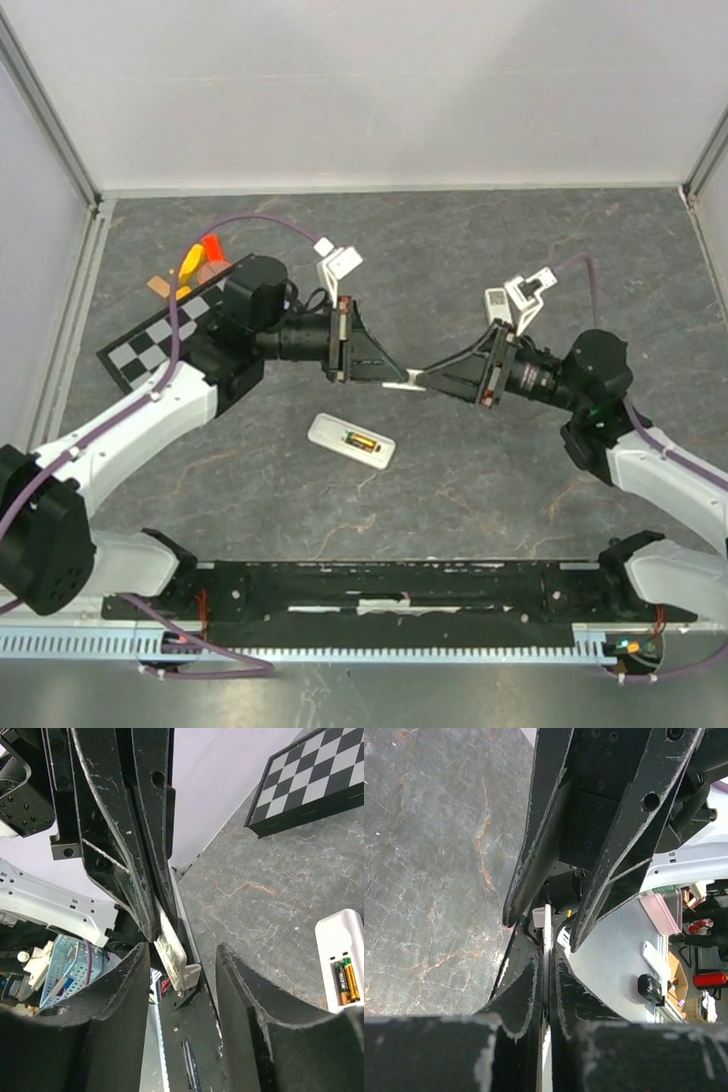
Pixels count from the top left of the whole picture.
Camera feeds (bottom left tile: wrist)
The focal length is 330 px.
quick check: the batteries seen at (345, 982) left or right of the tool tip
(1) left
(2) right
2
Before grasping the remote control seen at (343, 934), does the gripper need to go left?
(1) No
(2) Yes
1
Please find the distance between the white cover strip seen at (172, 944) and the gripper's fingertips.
0.5cm
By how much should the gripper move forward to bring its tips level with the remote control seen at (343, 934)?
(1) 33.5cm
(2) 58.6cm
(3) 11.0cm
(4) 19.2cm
3
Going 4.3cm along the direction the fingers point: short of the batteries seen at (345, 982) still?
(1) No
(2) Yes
2
